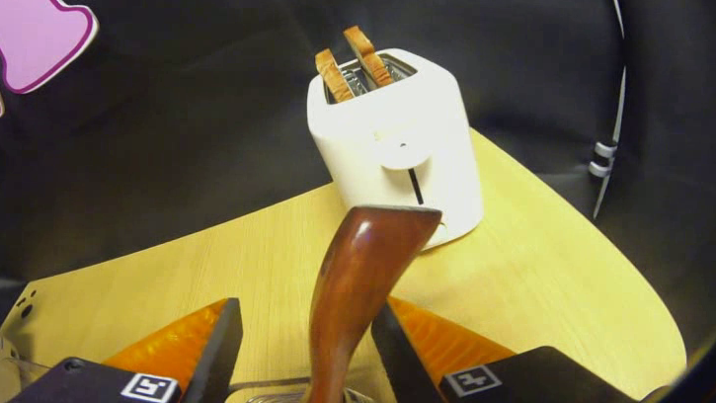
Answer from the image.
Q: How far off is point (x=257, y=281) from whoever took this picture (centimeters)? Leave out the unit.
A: 33.6
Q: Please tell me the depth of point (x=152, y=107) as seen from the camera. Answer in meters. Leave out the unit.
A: 0.289
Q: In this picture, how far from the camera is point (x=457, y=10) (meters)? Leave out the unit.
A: 0.314
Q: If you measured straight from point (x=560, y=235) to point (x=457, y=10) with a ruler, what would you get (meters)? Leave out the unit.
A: 0.310
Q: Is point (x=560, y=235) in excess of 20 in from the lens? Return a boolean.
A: false
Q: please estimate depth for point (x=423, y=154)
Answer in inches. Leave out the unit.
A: 8.5
